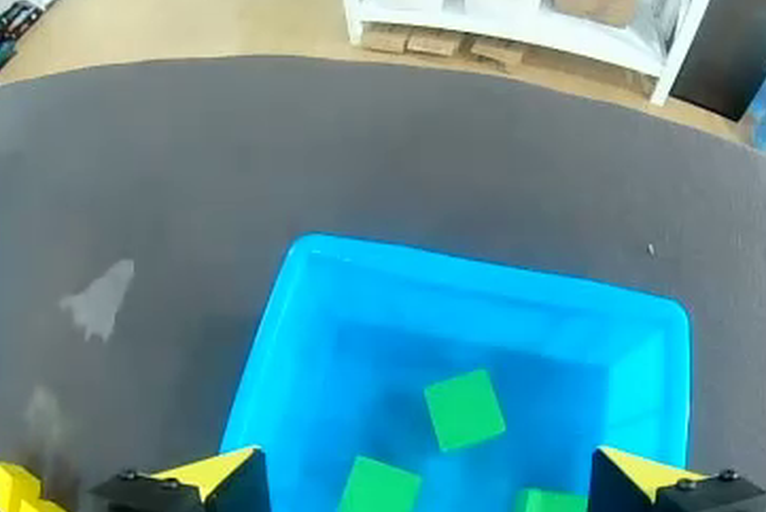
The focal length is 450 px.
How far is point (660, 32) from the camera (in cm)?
124.3
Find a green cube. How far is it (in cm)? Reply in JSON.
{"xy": [465, 413], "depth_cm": 18.6}
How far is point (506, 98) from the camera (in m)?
0.312
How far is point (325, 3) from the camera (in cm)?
152.7
